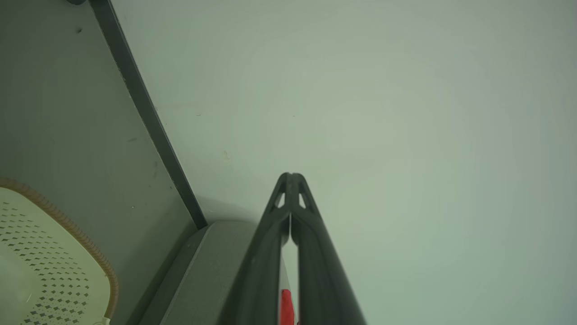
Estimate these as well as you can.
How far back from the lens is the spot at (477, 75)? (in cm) 39.6
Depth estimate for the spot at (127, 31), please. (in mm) 472
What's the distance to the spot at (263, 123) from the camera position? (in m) 0.571
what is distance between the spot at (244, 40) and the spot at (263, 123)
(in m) 0.192
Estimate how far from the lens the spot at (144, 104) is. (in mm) 564
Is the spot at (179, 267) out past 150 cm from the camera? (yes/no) No.
